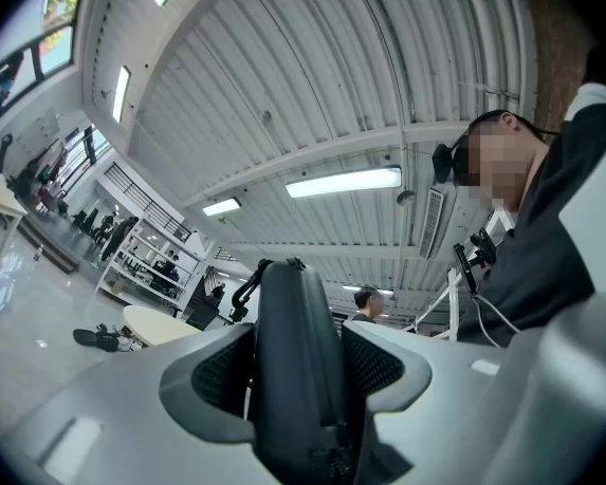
Prompt: delta depth pixel [388, 239] vs pixel [369, 136]?
a: 1.28 meters
b: 5.92 meters
c: 2.75 meters
Response: a: 1.28 meters

Prompt: Is pixel [249, 224] out past 2 meters from the camera?
a: No
b: Yes
Response: b: Yes

Prompt: Tell me the distance from the viewpoint to pixel [270, 118].
a: 1.02 meters
b: 0.71 meters
c: 1.46 meters
Response: c: 1.46 meters

Prompt: Let me know how far beyond pixel [387, 249] pixel [251, 237] sits along the viewing direction.
a: 1.52 meters
b: 1.00 meters
c: 0.66 meters
Response: a: 1.52 meters

Prompt: Depth estimate for pixel [180, 133], please.
a: 7.36 meters
b: 3.64 meters
c: 1.80 meters
Response: c: 1.80 meters

Prompt: How much is the distance from pixel [369, 136] to pixel [180, 133]?
a: 2.66 meters
b: 1.22 meters
Response: a: 2.66 meters

Prompt: Could you work out the distance between pixel [270, 118] and pixel [249, 224]?
a: 0.67 meters
b: 2.49 meters
c: 1.04 meters
d: 1.61 meters
Response: b: 2.49 meters

